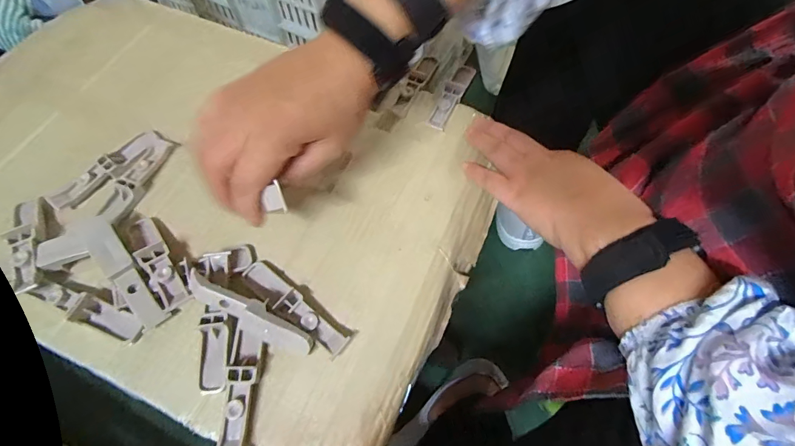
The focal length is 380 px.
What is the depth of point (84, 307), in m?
0.274
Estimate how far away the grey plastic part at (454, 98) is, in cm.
37.9
